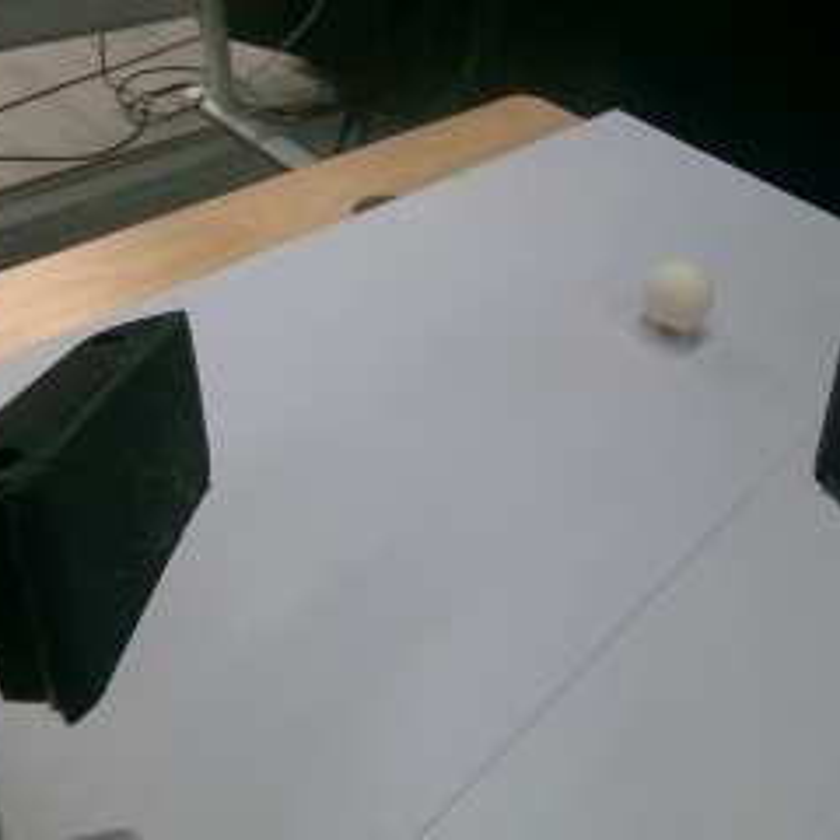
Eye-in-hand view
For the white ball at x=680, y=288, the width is 3.7 cm.
